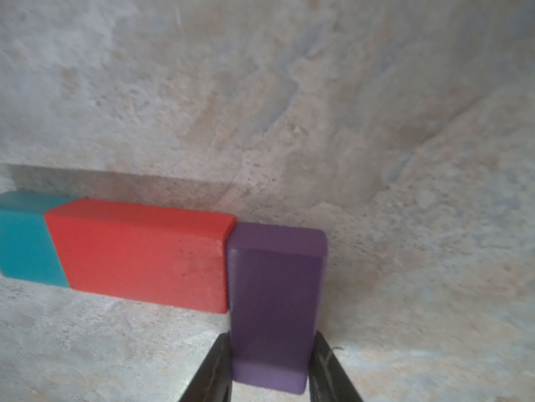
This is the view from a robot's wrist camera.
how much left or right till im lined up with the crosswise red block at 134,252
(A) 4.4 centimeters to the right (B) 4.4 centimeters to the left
(B)
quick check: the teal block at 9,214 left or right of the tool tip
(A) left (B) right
(A)
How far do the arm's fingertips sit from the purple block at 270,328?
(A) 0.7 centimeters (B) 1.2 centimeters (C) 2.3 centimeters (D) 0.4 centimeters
(C)
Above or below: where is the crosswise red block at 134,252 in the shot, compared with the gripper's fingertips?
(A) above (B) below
(A)
